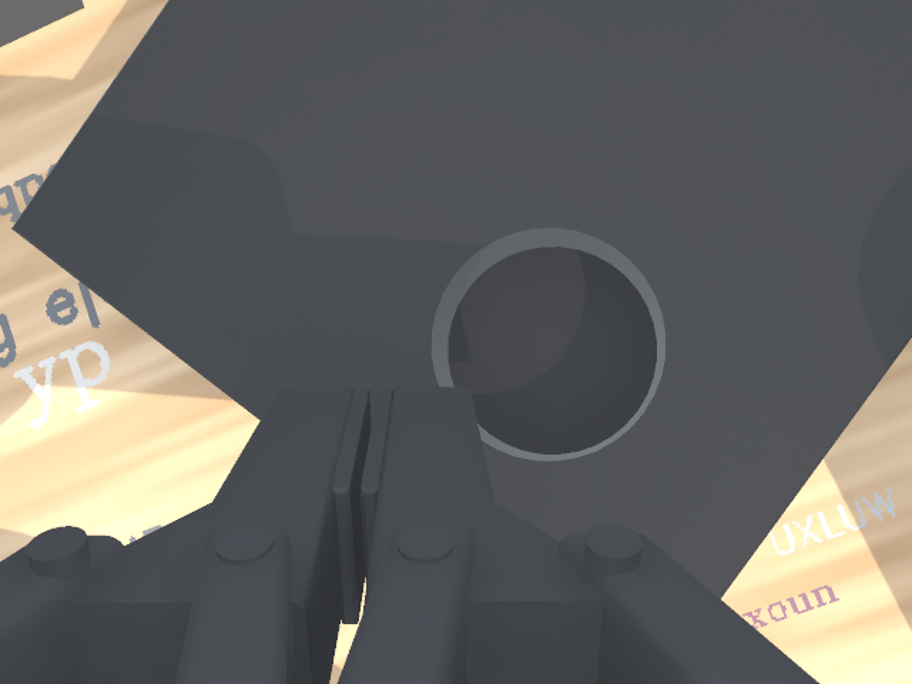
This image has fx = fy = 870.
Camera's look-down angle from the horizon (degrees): 81
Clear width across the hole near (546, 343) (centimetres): 3
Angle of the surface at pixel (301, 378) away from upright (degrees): 90
